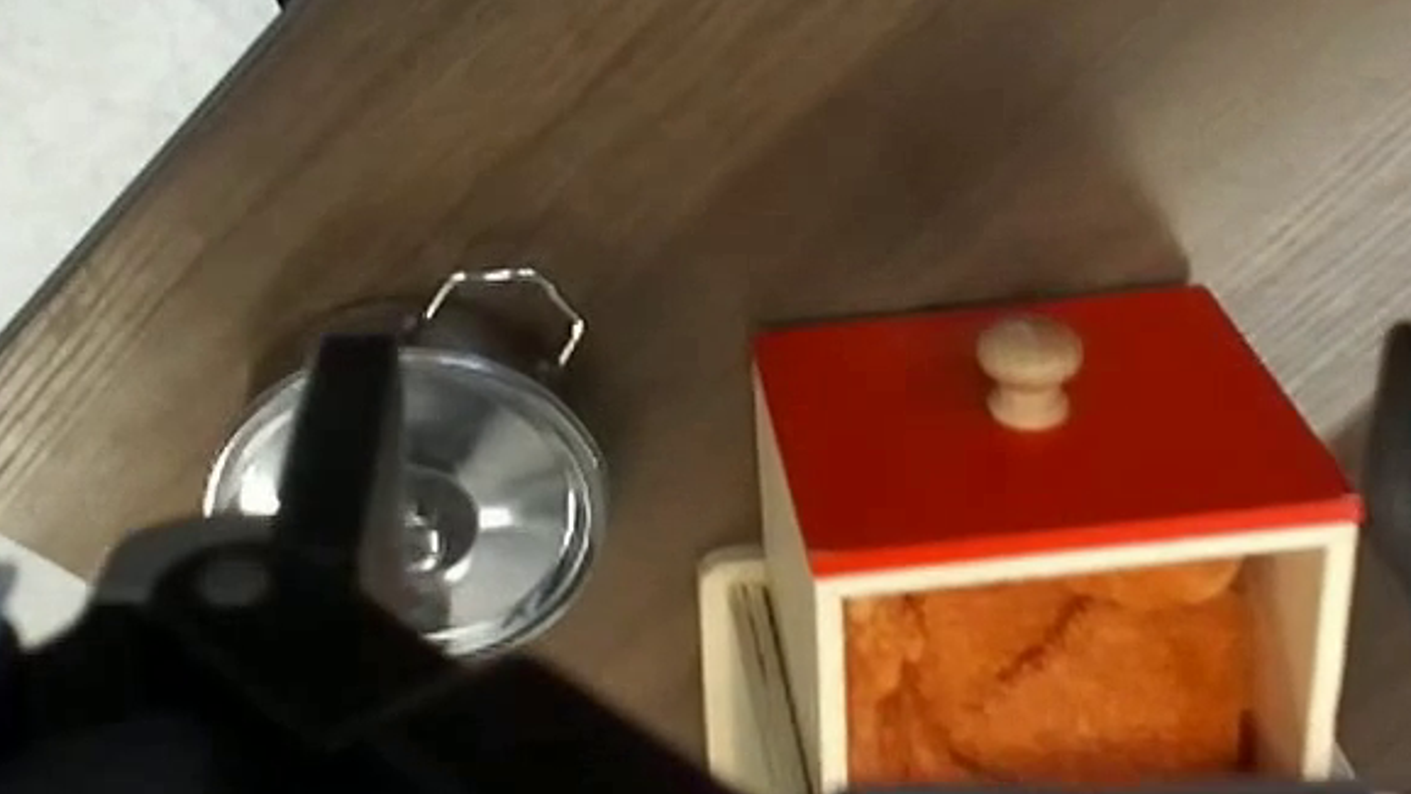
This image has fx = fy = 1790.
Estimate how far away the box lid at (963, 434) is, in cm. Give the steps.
Actual span ≈ 11.8 cm
Edges: (781, 453), (1290, 401)
Span in the image = √((1290 - 781)² + (453 - 401)²) = 512 px
Distance = focal length · actual span / span in the image = 1790 · 11.8 / 512 = 41.3 cm
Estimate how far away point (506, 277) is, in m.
0.450
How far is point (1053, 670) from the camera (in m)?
0.452
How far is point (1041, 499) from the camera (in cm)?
39.3
